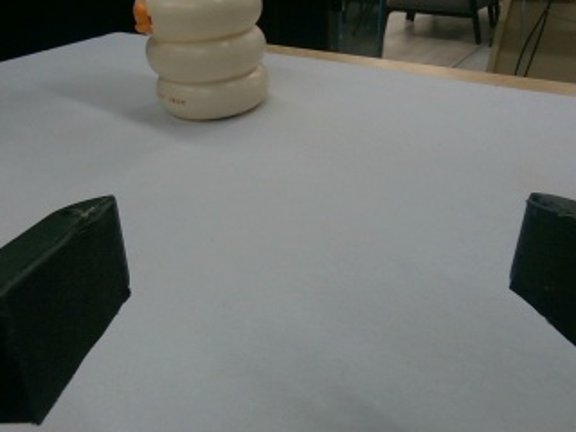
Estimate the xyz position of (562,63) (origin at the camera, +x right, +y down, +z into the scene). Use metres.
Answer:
(0.881, -0.488, 1.238)

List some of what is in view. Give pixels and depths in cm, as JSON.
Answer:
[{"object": "cup", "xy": [207, 58], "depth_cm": 31.2}]

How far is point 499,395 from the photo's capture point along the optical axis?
0.137 meters

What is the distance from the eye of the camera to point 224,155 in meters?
0.293

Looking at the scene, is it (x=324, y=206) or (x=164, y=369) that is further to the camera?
(x=324, y=206)

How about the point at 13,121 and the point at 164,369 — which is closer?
the point at 164,369

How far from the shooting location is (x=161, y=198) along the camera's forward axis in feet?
0.827

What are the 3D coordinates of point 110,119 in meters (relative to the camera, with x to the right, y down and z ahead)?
(-0.164, -0.089, 0.363)

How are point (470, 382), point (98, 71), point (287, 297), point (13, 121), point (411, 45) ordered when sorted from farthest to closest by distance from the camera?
point (411, 45)
point (98, 71)
point (13, 121)
point (287, 297)
point (470, 382)

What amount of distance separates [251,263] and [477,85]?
307 mm

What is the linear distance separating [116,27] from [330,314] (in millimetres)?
983

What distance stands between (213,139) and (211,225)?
11.3cm

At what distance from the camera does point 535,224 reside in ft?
0.274

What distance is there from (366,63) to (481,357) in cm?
43.6

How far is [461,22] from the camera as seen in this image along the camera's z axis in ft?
11.770

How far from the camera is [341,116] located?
33.7 cm

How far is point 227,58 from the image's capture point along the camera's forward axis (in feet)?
1.039

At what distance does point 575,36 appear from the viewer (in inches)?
46.74
